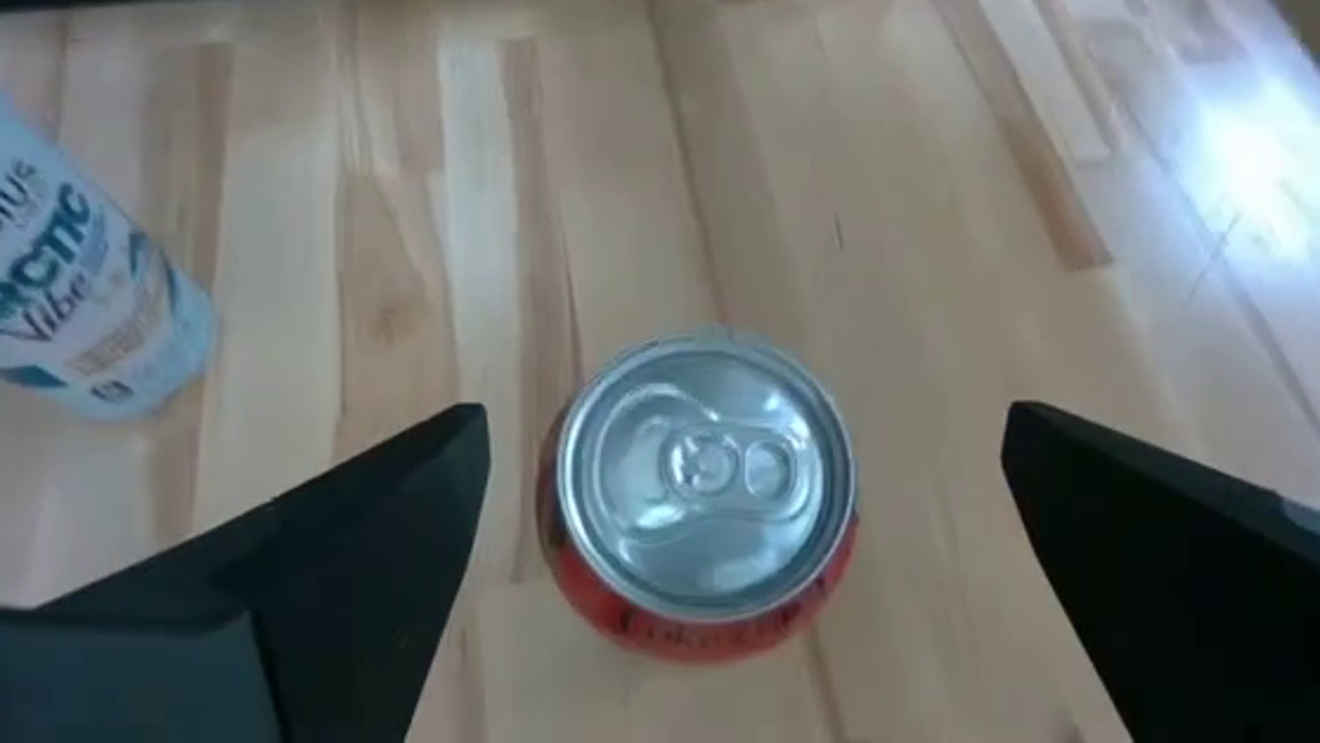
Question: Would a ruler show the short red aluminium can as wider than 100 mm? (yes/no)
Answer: no

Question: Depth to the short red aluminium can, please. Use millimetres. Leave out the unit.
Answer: 137

